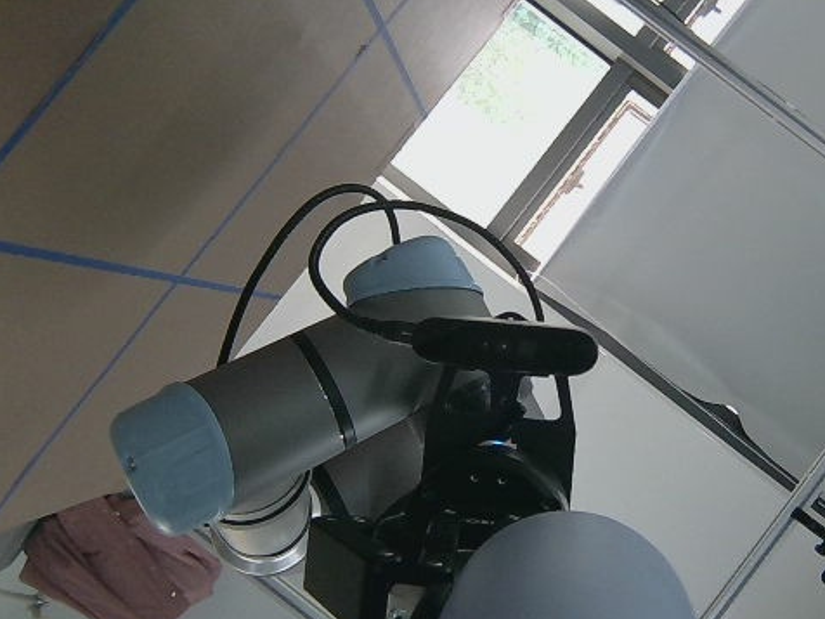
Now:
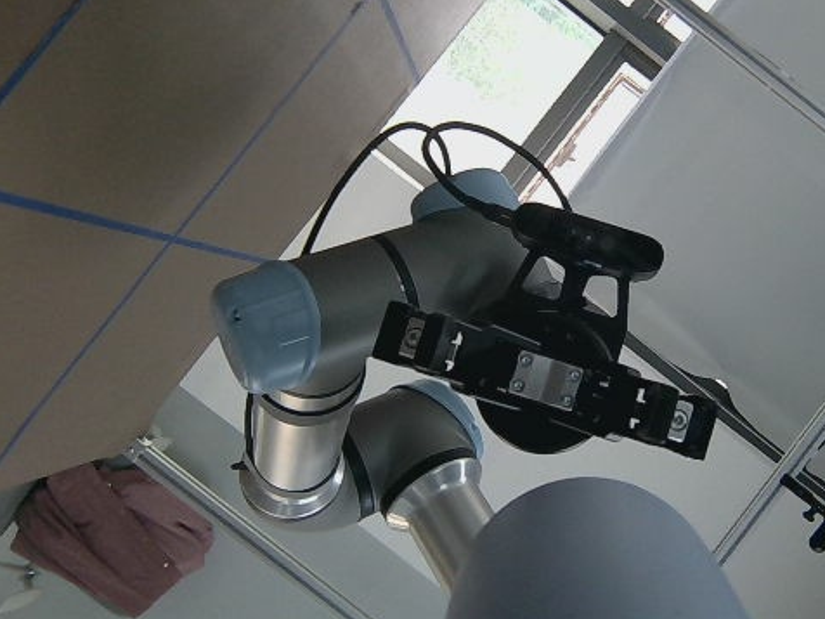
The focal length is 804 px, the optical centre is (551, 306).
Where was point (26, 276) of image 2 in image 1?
[32, 322]
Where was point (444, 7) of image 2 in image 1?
[449, 45]
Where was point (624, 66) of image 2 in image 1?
[631, 94]
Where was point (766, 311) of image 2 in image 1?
[776, 337]
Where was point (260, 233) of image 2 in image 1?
[269, 270]
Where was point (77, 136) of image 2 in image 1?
[81, 185]
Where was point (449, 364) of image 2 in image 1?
moved
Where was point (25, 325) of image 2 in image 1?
[30, 369]
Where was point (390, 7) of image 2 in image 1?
[395, 48]
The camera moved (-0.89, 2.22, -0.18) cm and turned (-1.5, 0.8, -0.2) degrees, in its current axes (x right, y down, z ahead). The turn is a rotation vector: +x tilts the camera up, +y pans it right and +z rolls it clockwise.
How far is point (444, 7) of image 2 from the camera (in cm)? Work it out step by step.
Match in image 1: (449, 45)
Lens distortion: small
With the camera's turn undone = (449, 45) rotated by (1.5, -0.8, 0.2) degrees = (438, 21)
Shift in y = 21 - 7 = 14 px
Pixels from centre = 21 - 306 = -285 px
Depth = (focal length * move down - pixels from centre * move ahead) / shift = (804 * 2.22 - (-285) * (-0.18)) / 14 = (1784.88 - 51.3) / 14 = 1733.58 / 14 = 123.8 cm
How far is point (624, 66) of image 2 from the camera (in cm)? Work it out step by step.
Match in image 1: (631, 94)
Lens distortion: small
With the camera's turn undone = (631, 94) rotated by (1.5, -0.8, 0.2) degrees = (621, 72)
Shift in y = 72 - 66 = 6 px, too small to triangulate
Estimated depth: about 280.8 cm
